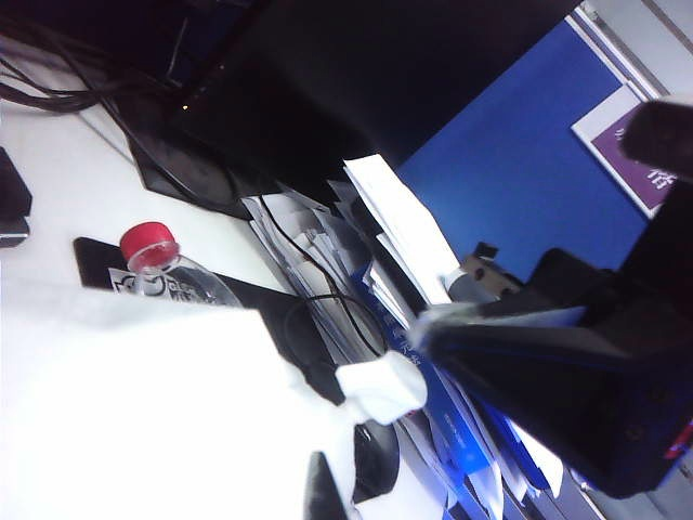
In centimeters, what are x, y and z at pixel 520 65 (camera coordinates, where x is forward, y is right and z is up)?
(65.8, 21.9, 26.1)

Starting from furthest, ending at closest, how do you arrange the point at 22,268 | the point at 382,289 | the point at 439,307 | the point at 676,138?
the point at 382,289, the point at 22,268, the point at 676,138, the point at 439,307

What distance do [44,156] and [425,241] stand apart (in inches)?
15.03

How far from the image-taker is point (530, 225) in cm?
67.7

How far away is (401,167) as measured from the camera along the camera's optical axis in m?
0.729

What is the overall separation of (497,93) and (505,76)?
2.4 cm

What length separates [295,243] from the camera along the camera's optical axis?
516 mm

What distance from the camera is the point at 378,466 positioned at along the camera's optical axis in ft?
1.287

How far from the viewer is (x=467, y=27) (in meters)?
0.527

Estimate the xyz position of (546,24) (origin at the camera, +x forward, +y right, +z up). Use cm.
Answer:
(58.8, 22.7, 28.2)

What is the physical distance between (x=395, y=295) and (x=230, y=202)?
0.197 m

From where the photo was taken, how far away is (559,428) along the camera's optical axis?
0.156 meters

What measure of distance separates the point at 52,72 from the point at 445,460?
0.521 metres

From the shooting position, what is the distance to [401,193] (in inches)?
24.28

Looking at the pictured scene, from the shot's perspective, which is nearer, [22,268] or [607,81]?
[22,268]

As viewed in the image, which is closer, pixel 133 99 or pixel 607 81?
pixel 133 99

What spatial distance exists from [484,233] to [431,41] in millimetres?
283

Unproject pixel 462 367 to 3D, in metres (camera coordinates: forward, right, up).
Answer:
(0.140, 0.031, -0.030)

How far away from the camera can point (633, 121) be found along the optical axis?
17.7 cm

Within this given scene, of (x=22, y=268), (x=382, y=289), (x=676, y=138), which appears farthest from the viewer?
(x=382, y=289)

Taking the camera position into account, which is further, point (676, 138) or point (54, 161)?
point (54, 161)

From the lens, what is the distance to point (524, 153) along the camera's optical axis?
0.670 metres
